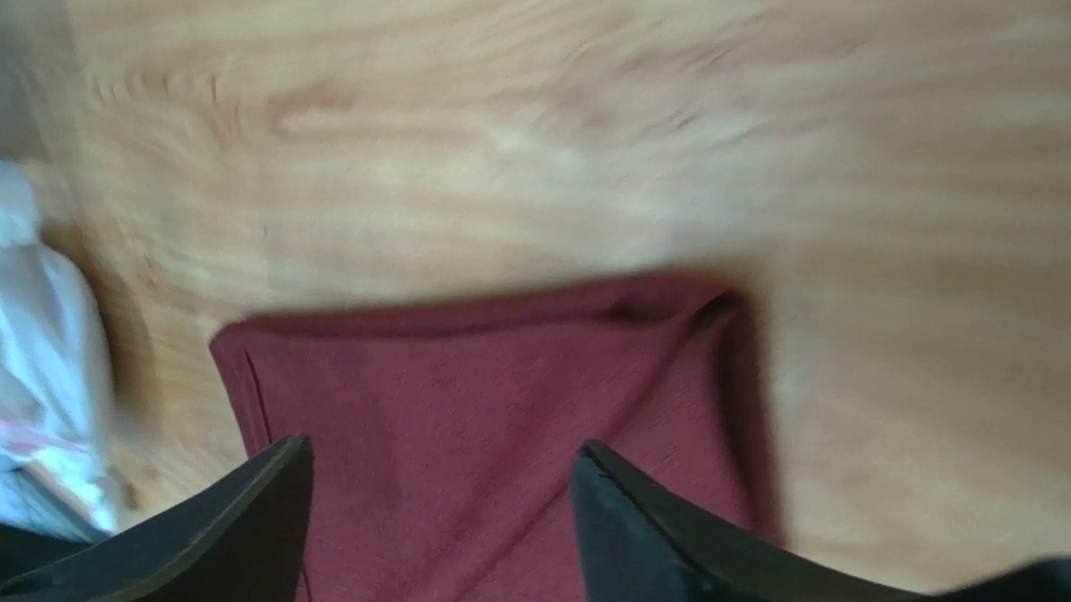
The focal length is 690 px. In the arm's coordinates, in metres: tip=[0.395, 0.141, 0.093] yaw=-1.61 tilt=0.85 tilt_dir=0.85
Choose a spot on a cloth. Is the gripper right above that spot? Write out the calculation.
Cloth: pixel (446, 398)
Going straight down, the gripper lands at: (620, 349)
Error right in the image ~ -0.071 m
Error up in the image ~ -0.038 m
Image right, in the arm's axes = (cos(yaw), sin(yaw)) = (cos(-1.61), sin(-1.61)) = (-0.039, -0.999)
Image up, in the arm's axes = (-sin(yaw), cos(yaw)) = (0.999, -0.039)
Move = error right * image right + error up * image up = -0.071 * (-0.039, -0.999) + (-0.038) * (0.999, -0.039) = (-0.035, 0.072) m
Target = tip + move = (0.395, 0.141) + (-0.035, 0.072) = (0.360, 0.213) m
Length of the move = sqrt((-0.035)**2 + 0.072**2) = 0.080 m
Lined up (within 0.02 m)? 0.080 >= 0.02, so no
